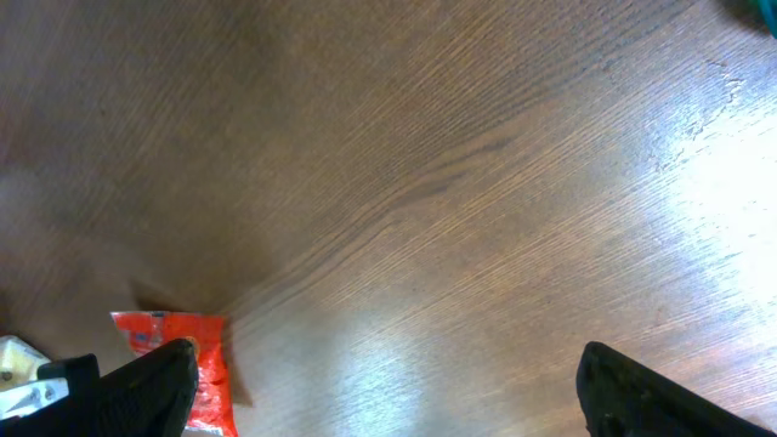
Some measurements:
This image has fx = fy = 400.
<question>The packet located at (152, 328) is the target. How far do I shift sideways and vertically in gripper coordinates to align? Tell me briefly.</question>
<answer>It's 24.4 centimeters to the left and 20.3 centimeters down.</answer>
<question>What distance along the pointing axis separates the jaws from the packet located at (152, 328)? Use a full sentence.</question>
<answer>Ignoring sideways offset, the packet located at (152, 328) is ahead of the fingertips along the tool axis by 24.9 centimeters.</answer>
